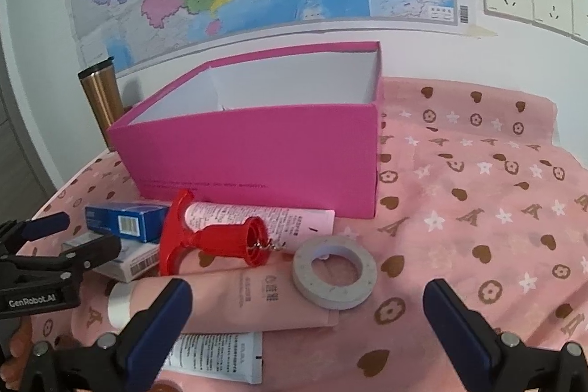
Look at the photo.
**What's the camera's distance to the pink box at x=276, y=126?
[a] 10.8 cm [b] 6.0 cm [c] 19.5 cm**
[c]

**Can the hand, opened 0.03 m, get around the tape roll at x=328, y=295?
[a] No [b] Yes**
[a]

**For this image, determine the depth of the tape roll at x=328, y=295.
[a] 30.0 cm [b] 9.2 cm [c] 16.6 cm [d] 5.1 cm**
[c]

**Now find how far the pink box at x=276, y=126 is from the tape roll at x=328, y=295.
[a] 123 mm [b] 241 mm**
[a]

